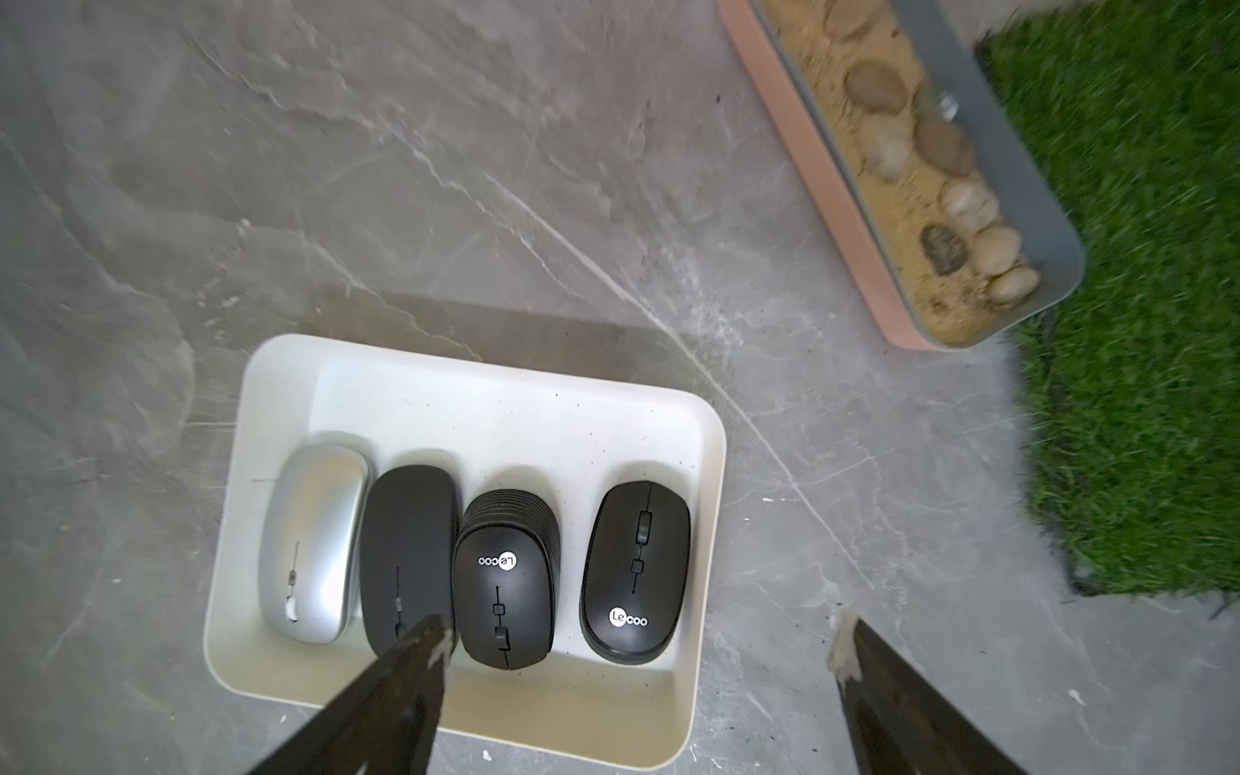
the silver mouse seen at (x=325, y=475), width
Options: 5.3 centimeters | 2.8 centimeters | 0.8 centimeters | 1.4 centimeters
5.3 centimeters
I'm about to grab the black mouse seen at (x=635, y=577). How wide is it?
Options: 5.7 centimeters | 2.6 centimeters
5.7 centimeters
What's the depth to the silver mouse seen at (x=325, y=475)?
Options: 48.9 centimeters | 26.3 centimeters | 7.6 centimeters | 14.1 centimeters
26.3 centimeters
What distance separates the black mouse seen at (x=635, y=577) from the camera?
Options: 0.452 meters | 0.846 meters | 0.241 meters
0.241 meters
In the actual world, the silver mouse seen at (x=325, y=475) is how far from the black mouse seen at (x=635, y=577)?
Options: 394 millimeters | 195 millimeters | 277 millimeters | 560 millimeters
195 millimeters
